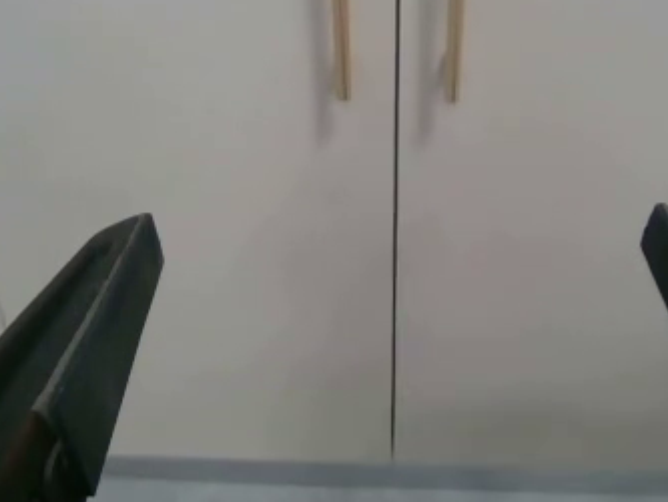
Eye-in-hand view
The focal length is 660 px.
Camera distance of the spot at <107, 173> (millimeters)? 571 mm
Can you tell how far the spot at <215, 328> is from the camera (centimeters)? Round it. 66 cm
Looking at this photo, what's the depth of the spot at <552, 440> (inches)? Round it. 29 in
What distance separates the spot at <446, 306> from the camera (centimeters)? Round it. 62 cm
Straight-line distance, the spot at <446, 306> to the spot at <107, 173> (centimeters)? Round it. 33 cm
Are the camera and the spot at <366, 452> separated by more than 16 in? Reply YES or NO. YES
